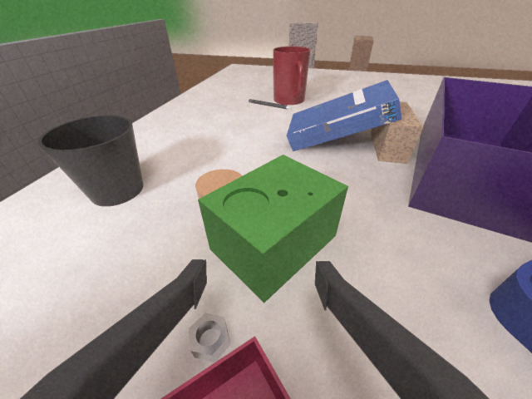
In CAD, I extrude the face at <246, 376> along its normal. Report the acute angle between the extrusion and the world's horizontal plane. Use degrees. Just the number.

90

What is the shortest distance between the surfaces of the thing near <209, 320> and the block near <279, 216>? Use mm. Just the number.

33

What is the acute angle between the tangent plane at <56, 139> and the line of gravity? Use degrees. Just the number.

10

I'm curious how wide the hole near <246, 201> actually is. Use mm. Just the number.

37

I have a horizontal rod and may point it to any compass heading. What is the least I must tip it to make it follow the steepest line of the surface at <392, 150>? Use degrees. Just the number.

90

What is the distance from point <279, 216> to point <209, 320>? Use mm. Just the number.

91

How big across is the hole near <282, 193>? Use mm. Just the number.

9

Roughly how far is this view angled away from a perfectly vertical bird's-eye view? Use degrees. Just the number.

50

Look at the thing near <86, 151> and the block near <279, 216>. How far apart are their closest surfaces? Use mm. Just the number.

122

